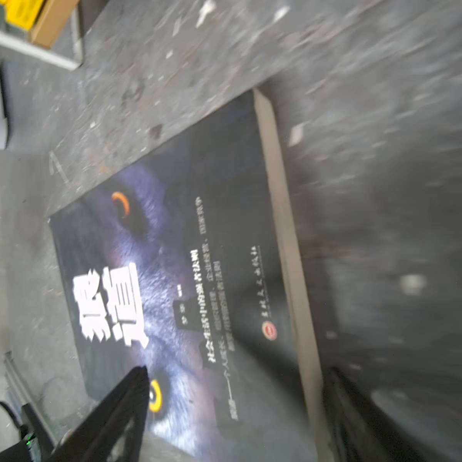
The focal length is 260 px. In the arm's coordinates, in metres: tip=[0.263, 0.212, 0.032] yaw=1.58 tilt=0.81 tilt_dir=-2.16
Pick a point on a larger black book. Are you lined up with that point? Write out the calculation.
Larger black book: pixel (179, 257)
Spot straight below the gripper: (248, 368)
Offset right in the picture ≈ -0.040 m
Offset up in the picture ≈ 0.037 m
Picture right, in the arm's axes = (cos(yaw), sin(yaw)) = (cos(1.58), sin(1.58)) = (-0.009, 1.000)
Picture up, in the arm's axes = (-sin(yaw), cos(yaw)) = (-1.000, -0.009)
Move = offset right × picture right + offset up × picture up = -0.040 × (-0.009, 1.000) + 0.037 × (-1.000, -0.009) = (-0.037, -0.040) m
New position = tip + move = (0.263, 0.212) + (-0.037, -0.040) = (0.226, 0.172) m
Length of the move = √((-0.037)² + (-0.040)²) = 0.054 m
Lined up (within 0.02 m)? 0.054 ≥ 0.02, so no
